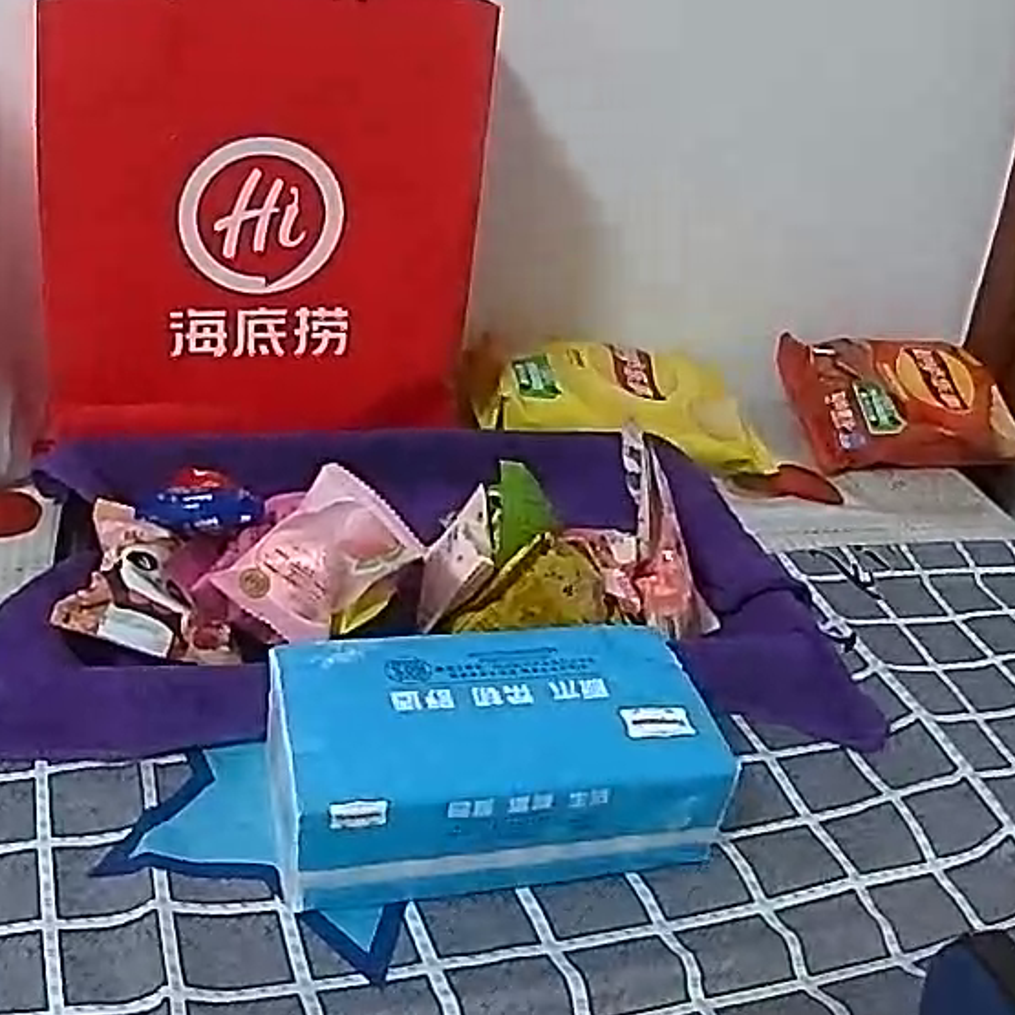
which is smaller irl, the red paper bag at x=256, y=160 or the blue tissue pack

the blue tissue pack

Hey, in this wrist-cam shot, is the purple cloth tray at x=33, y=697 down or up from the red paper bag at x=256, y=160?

down

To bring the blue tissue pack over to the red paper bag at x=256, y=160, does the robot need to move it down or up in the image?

up

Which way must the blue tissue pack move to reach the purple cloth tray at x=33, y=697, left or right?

left

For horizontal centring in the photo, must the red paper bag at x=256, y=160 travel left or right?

right

